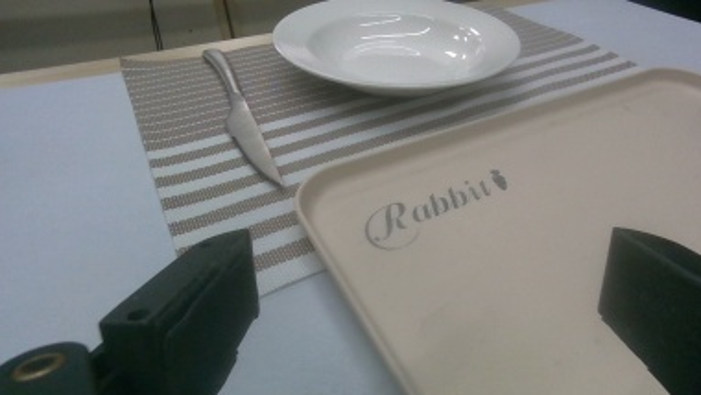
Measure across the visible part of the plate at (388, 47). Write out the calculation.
True size ≈ 19.8 cm
Opposite edges: (277, 47), (519, 47)
Apparent size = 519 - 277 = 242 px
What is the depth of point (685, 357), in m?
0.071
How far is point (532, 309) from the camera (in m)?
0.187
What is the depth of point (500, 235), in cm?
22.0
